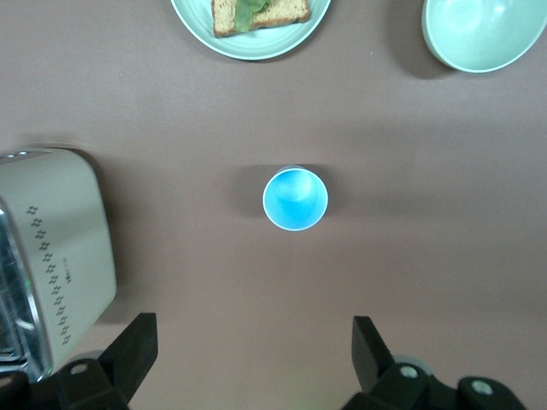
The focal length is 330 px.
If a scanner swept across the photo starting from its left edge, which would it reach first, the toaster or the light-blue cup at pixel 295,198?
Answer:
the toaster
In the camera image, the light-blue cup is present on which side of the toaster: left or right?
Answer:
right
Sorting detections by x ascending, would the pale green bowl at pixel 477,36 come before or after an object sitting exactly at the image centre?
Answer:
after
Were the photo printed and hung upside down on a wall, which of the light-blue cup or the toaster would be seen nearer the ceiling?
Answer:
the toaster
